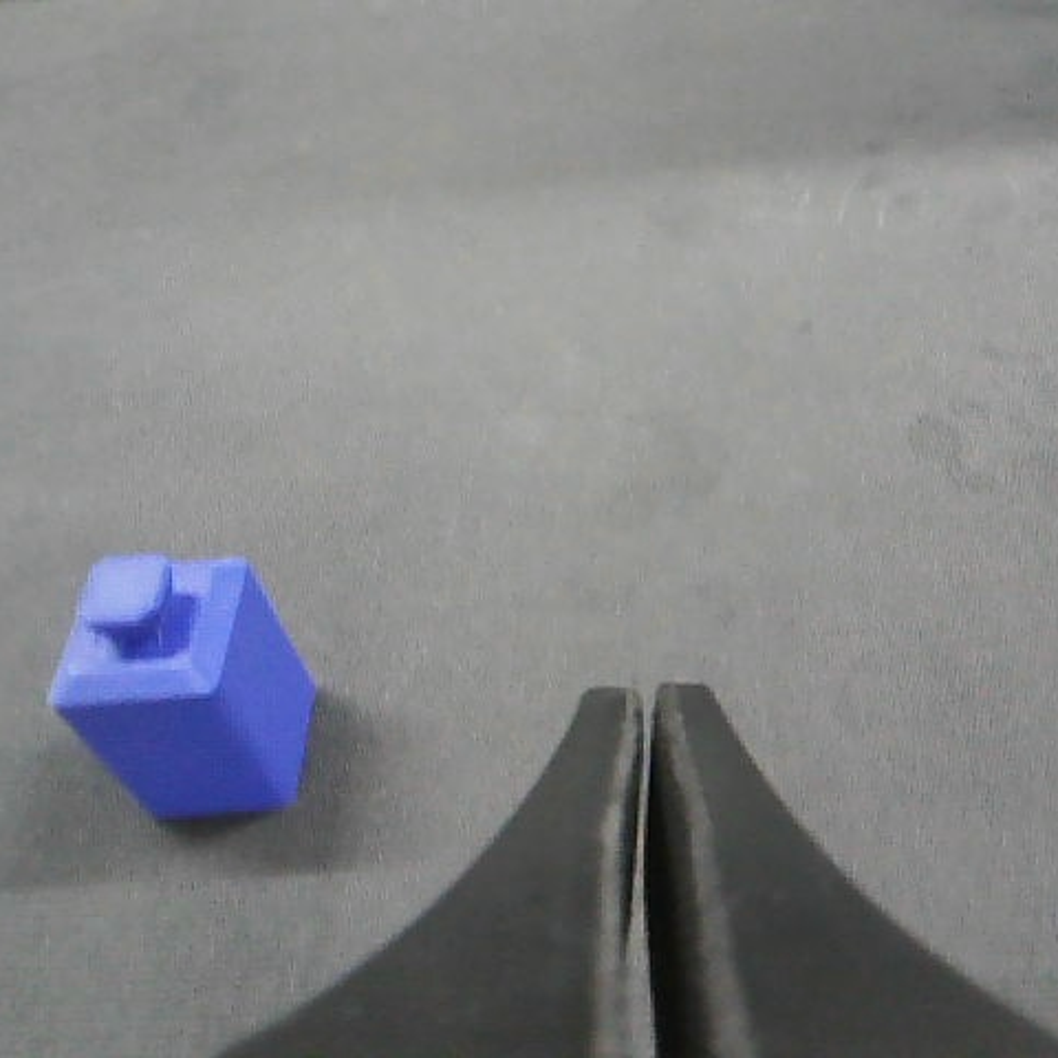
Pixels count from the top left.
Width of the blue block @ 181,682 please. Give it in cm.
Somewhere near 8.1 cm.

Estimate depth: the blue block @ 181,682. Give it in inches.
Maybe 11.5 in.

